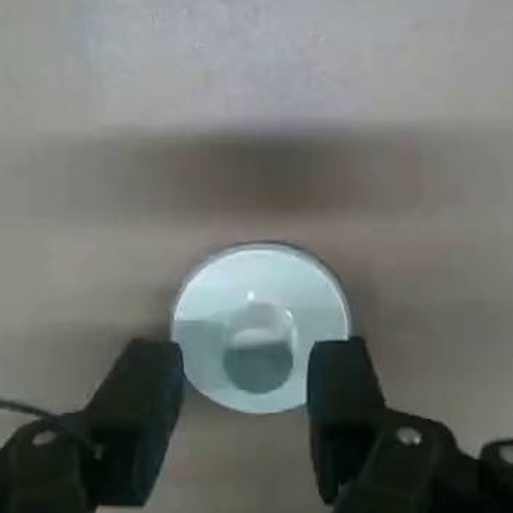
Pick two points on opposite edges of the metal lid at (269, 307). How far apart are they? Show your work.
Real span ~ 6.2 cm
Edges: (206, 397), (307, 253)
Span in the image = sqrt((307 - 206)**2 + (397 - 253)**2) = 176 px
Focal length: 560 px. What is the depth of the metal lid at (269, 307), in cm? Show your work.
Distance = focal length * real span / span in the image = 560 * 6.2 / 176 = 19.7 cm
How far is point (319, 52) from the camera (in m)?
0.183
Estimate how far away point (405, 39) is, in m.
0.183
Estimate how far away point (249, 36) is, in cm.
18.2
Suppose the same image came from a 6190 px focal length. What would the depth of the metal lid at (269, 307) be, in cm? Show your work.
Distance = focal length * real span / span in the image = 6190 * 6.2 / 176 = 218.1 cm
